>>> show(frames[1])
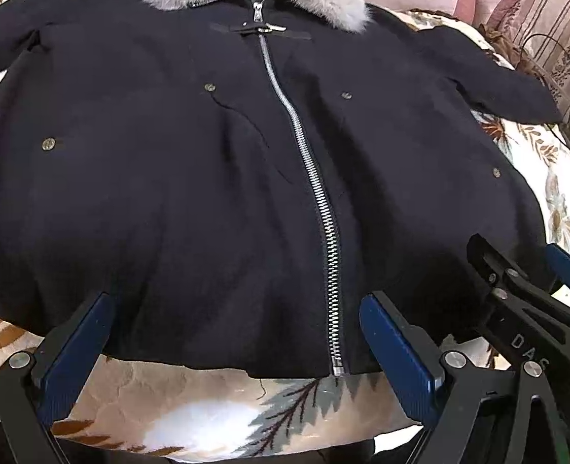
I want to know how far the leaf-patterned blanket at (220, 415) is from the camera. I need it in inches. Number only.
6.2
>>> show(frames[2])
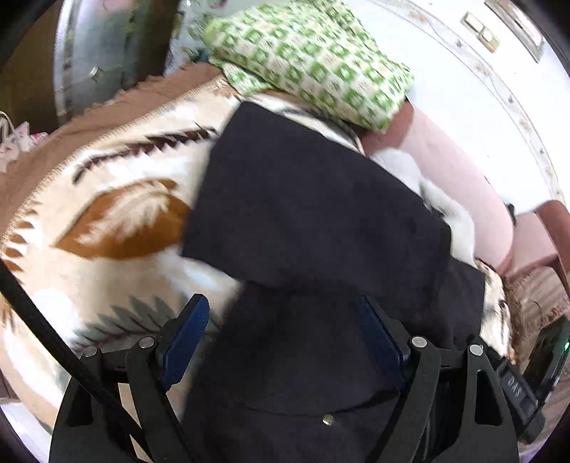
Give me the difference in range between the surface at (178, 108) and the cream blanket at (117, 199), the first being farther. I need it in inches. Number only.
6.2
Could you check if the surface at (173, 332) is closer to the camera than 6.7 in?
yes
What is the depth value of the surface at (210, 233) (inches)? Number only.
6.8
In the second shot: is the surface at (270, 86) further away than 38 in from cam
no
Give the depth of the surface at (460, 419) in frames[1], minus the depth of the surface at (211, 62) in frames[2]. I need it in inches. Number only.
-14.2
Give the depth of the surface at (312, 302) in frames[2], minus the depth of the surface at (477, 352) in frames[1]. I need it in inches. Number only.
-1.3
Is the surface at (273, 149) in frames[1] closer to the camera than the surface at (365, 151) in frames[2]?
yes
